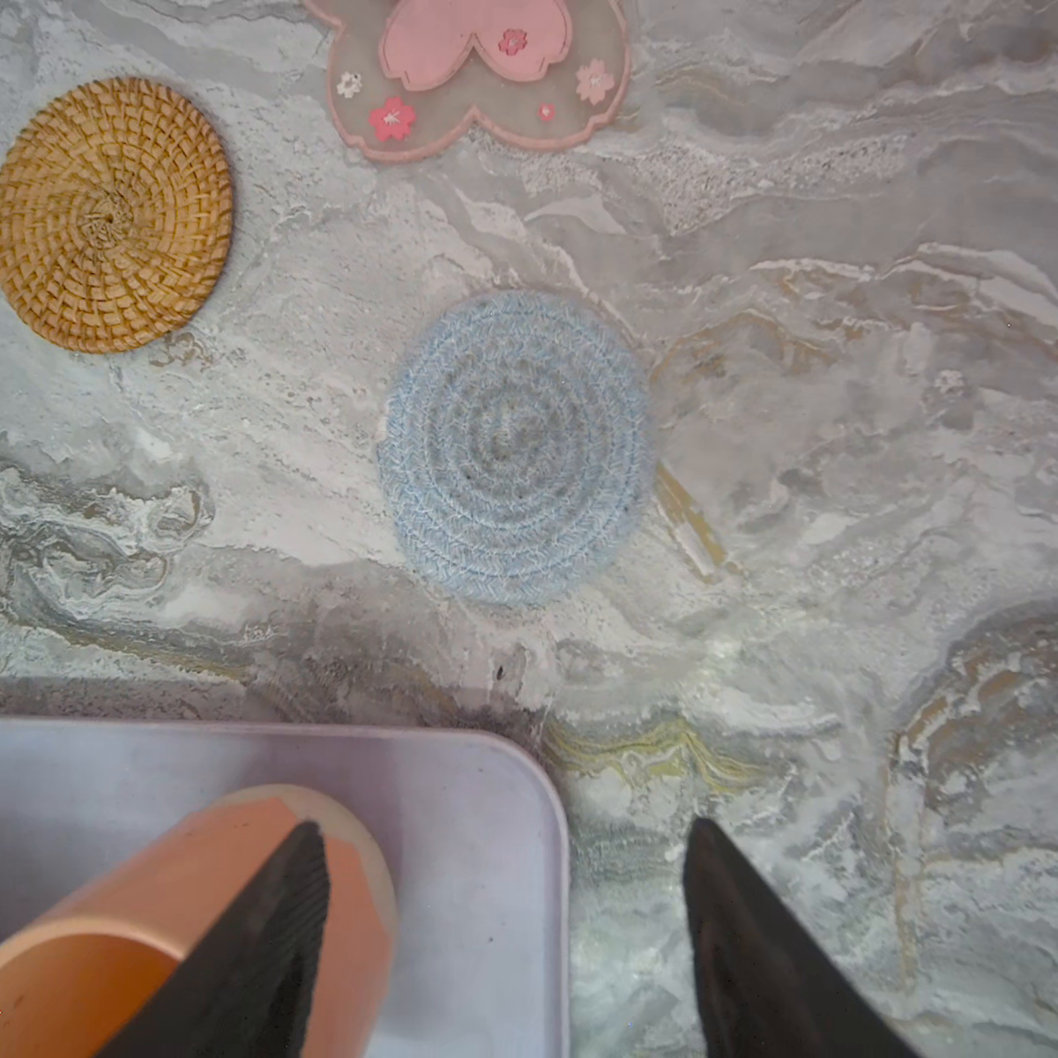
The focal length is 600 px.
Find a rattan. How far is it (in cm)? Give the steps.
Position in the image: (110, 204)
Endpoints: (111, 79), (111, 352)
Apparent span = 352 - 79 = 273 px
Physical span ≈ 10.8 cm
Depth = focal length × physical span / apparent span = 600 × 10.8 / 273 = 23.7 cm
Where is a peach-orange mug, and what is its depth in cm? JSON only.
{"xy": [63, 982], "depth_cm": 16.2}
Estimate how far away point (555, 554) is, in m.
0.219
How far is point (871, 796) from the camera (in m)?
0.206
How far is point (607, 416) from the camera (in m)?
0.218
